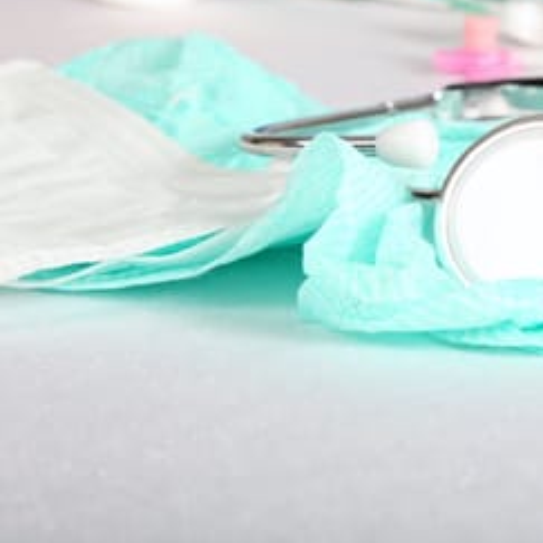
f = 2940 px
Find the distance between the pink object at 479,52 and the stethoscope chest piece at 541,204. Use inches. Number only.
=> 9.2
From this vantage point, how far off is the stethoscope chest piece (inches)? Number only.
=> 24.8
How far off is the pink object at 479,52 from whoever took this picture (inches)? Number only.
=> 33.8
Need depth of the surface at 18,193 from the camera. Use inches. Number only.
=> 26.8
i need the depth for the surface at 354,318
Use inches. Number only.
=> 24.6
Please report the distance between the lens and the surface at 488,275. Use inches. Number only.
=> 24.8
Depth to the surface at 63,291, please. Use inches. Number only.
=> 25.7
